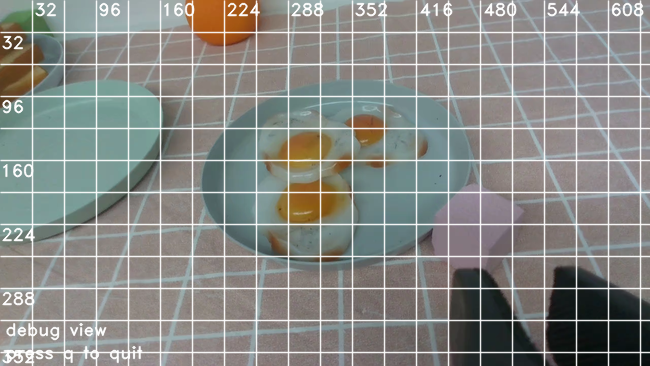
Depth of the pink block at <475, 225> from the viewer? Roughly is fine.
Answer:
24cm
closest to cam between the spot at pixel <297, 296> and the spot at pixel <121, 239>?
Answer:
the spot at pixel <297, 296>
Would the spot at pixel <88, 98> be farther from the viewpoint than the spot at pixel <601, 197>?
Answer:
yes
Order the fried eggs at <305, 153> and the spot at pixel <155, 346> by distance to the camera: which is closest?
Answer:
the spot at pixel <155, 346>
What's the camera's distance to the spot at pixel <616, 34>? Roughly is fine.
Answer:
42cm
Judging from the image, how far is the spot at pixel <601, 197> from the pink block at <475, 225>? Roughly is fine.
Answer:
11cm
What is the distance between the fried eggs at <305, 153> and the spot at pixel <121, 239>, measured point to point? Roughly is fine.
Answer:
14cm
